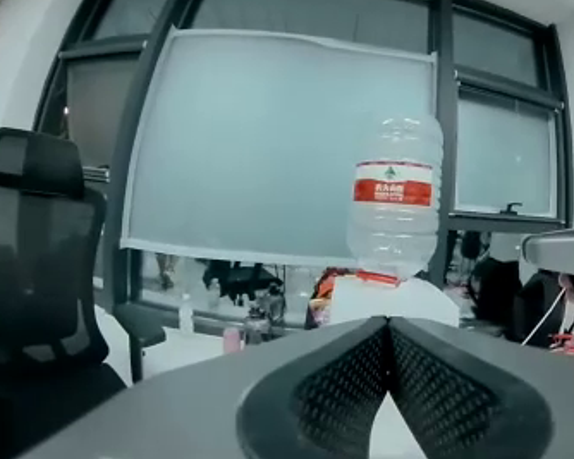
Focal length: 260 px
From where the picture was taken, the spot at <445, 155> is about 41.1 inches away.
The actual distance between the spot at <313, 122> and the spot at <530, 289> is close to 54.1 inches.
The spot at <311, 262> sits 49.0 inches from the camera.
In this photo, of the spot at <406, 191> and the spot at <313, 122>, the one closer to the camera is the spot at <406, 191>.
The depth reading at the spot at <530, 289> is 34.9 inches.
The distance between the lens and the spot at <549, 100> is 34.6 inches.
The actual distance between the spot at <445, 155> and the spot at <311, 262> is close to 32.9 inches.
